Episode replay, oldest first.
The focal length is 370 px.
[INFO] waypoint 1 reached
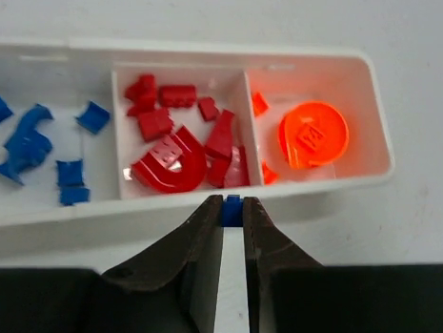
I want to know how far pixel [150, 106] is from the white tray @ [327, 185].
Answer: 12.6 centimeters
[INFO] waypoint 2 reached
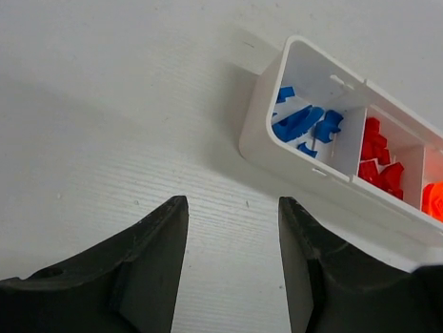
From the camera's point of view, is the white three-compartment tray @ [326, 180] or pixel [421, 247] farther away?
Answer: pixel [421, 247]
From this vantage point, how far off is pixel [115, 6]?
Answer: 29.7 centimeters
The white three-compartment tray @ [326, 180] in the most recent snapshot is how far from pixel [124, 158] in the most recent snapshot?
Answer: 15.8 centimeters
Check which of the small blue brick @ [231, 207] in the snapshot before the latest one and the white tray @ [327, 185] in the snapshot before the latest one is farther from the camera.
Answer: the white tray
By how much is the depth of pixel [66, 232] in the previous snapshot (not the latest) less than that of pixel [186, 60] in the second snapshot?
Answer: 7.0 centimeters
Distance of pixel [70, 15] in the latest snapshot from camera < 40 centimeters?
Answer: yes
